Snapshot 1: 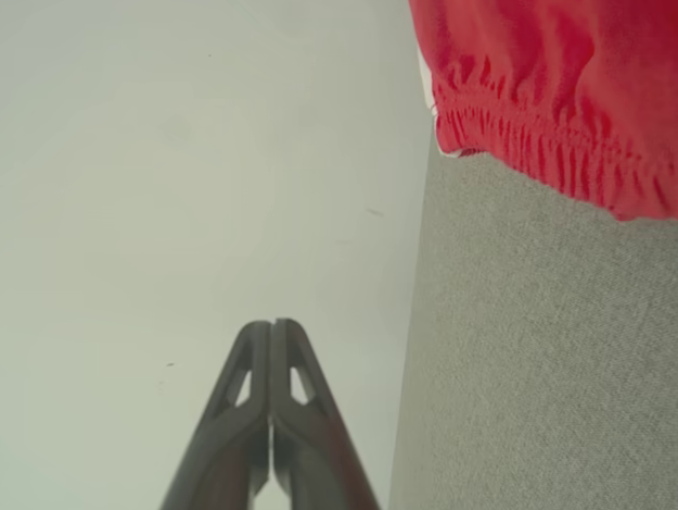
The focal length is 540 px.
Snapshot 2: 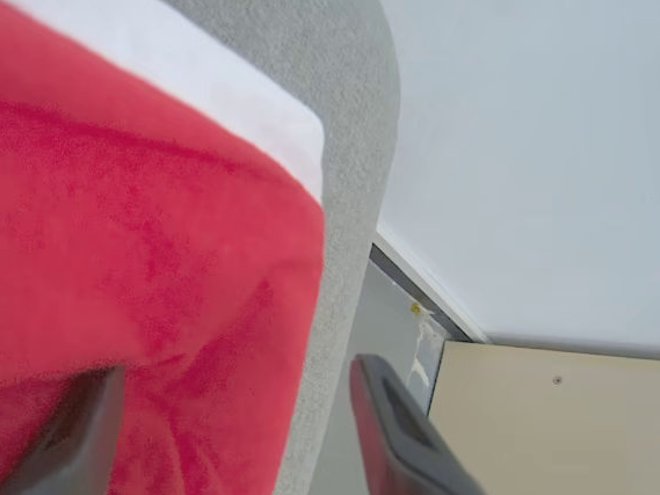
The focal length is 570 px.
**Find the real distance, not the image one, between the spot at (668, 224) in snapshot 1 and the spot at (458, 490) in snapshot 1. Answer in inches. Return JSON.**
{"estimate_in": 9.6}

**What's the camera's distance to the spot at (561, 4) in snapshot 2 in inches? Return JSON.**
{"estimate_in": 17.7}

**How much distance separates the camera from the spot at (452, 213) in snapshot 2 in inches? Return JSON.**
{"estimate_in": 27.7}

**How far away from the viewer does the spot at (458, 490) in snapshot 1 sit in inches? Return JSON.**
{"estimate_in": 14.0}

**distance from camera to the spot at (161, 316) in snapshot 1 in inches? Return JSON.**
{"estimate_in": 22.8}

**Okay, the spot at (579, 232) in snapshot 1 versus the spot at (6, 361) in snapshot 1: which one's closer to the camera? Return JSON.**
{"estimate": "spot at (579, 232) in snapshot 1"}

